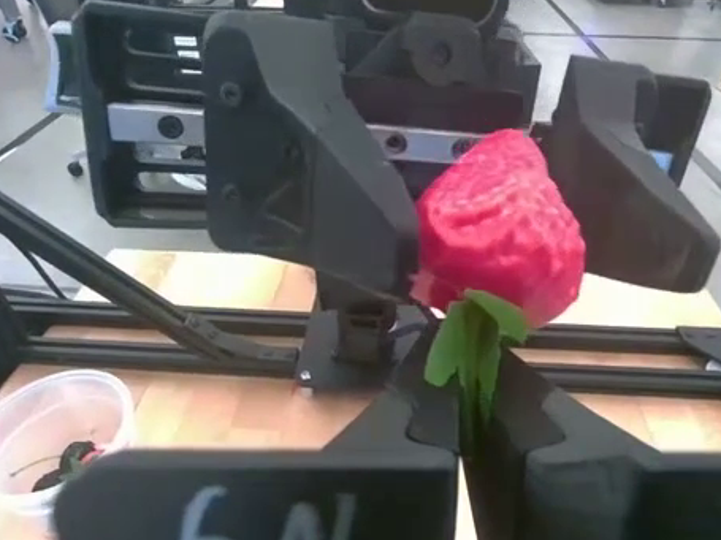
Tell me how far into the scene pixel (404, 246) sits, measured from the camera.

4 in.

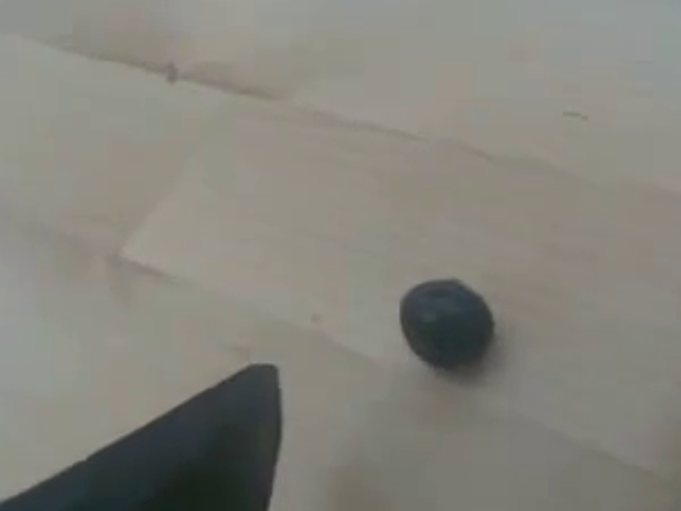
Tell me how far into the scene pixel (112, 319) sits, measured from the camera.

6 in.

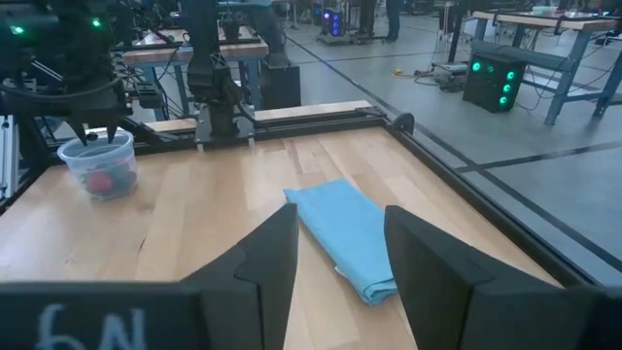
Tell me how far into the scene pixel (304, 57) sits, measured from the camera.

194 in.

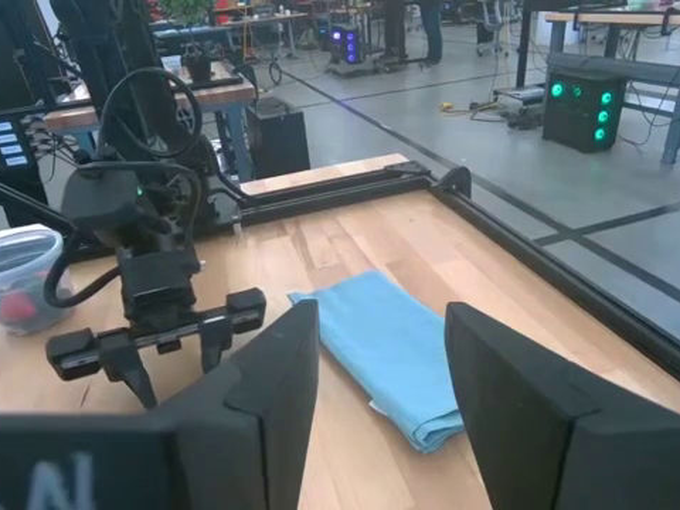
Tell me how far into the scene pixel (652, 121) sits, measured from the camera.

124 in.

